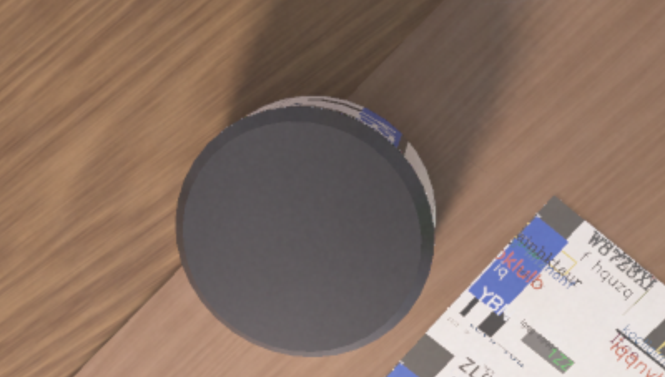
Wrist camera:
The can near (x=308, y=226) lies at roughly 9 in from the camera.
In this image, the spot at (x=173, y=351) is behind the spot at (x=414, y=2) by roughly 2 in.
From the viewpoint of this photo, the spot at (x=463, y=367) is 11 in away.
The camera is separated from the spot at (x=147, y=14) by 10 in.
